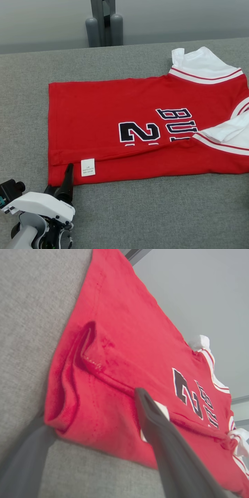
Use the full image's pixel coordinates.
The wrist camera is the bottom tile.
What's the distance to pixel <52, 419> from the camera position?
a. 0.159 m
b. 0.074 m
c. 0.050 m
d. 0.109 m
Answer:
b. 0.074 m
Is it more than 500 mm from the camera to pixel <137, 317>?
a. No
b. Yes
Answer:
a. No
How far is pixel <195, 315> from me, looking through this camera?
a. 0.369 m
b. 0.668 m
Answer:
b. 0.668 m
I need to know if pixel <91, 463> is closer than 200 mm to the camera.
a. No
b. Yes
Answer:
b. Yes
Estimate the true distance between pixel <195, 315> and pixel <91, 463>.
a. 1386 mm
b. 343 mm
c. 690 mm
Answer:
c. 690 mm
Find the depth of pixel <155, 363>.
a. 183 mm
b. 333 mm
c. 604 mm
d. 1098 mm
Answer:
a. 183 mm
